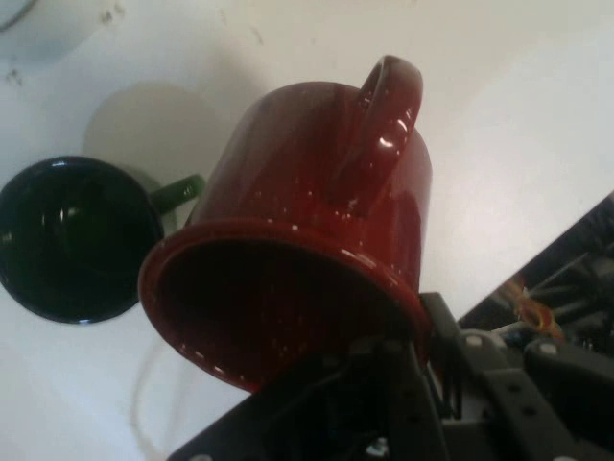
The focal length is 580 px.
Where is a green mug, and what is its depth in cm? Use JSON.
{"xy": [72, 240], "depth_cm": 38.0}
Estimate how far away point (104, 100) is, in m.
0.370
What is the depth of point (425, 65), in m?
0.381
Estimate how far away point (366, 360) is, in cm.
13.9
